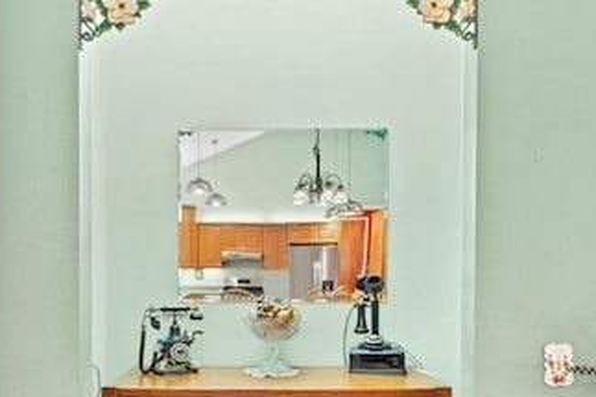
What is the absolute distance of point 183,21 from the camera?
9.52 ft

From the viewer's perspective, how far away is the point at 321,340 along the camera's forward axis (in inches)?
110

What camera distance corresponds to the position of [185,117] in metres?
2.89

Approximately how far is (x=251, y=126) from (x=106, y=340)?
3.90 feet

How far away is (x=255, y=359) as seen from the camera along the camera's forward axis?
109 inches

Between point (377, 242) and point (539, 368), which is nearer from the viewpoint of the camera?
point (539, 368)

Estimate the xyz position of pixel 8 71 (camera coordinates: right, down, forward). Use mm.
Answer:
(-896, -387, 1930)

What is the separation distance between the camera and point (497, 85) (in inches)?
79.2

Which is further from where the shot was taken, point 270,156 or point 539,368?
point 270,156

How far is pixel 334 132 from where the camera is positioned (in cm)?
290

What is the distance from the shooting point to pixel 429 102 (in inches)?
115

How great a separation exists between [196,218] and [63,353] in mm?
1126

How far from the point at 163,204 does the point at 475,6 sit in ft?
5.14

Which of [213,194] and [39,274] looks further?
[213,194]

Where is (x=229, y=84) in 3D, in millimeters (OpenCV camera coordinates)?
(-317, -515, 2900)

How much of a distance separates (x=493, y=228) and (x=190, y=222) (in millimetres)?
1435

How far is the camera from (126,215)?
2.84m

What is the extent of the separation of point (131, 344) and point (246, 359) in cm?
53

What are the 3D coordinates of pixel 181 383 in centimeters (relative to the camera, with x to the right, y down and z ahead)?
(-46, 72, 231)

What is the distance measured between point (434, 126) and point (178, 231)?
4.19ft

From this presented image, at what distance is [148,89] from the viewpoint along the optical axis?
2893 mm
